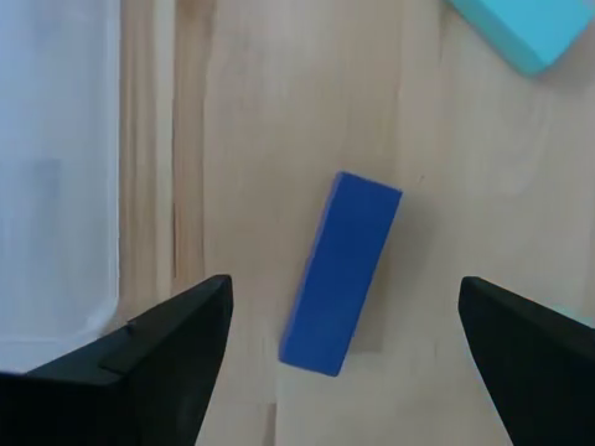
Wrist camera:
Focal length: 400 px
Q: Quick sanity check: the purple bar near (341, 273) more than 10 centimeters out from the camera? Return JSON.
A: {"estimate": true}
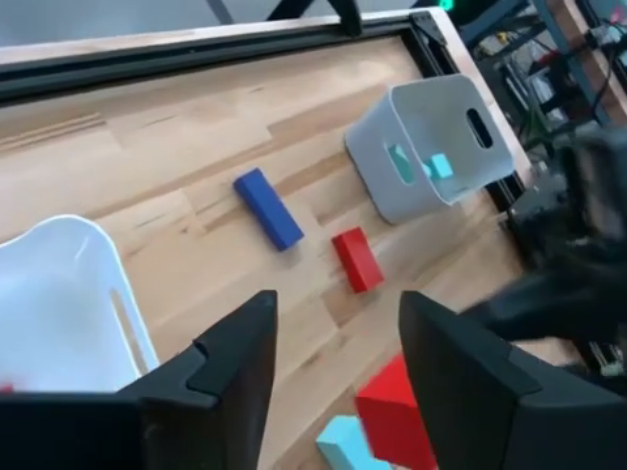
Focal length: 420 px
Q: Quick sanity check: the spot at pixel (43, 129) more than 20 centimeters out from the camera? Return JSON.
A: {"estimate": true}
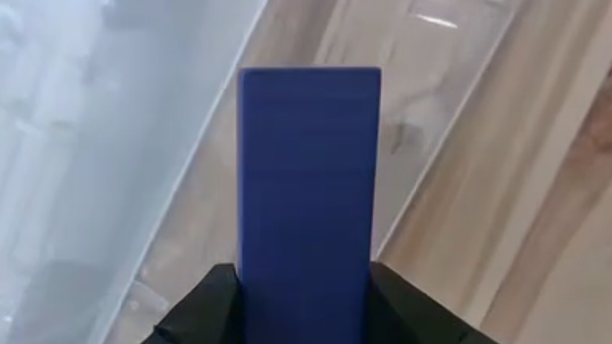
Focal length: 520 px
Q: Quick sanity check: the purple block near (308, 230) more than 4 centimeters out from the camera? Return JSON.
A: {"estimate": true}
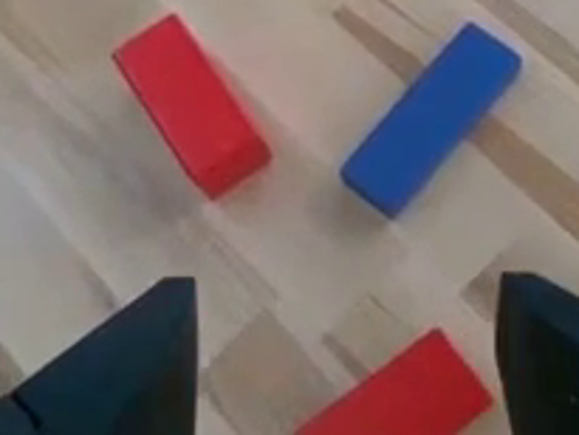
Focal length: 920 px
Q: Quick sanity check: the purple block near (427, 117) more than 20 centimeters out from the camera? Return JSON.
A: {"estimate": true}
